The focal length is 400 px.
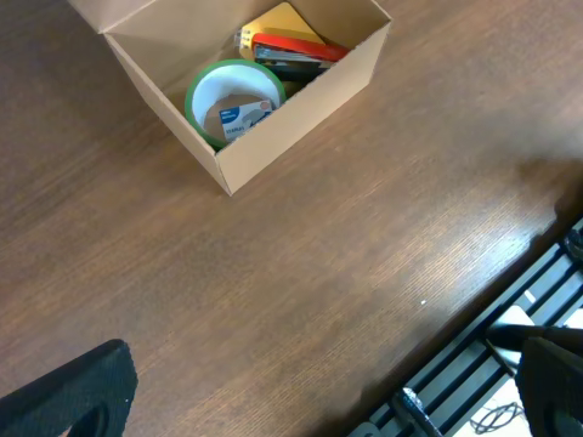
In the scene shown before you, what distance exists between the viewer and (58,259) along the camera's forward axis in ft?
1.224

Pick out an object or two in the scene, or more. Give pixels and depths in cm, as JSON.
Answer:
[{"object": "box", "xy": [294, 121], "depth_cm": 34.7}, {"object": "roll", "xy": [235, 100], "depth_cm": 40.1}]

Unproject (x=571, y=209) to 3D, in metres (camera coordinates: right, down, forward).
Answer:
(0.301, -0.010, 0.394)

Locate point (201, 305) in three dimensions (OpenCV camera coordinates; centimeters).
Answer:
(-8.1, 7.9, 36.6)

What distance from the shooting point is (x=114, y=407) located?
91mm

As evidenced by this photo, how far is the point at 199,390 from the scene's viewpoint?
0.350 meters

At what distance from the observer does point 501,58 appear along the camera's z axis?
0.433 metres

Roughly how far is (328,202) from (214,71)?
160mm

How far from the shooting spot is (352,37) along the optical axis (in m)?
0.377

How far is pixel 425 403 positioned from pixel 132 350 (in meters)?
0.259

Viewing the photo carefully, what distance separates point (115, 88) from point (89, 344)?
24.6 cm

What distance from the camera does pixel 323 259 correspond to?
14.85 inches

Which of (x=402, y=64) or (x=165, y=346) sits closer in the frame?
(x=165, y=346)

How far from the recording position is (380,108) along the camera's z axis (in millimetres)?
415

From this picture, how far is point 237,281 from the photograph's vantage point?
371 mm

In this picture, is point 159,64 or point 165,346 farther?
point 159,64

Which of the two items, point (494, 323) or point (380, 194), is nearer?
point (494, 323)

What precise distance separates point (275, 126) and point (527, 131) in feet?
0.954
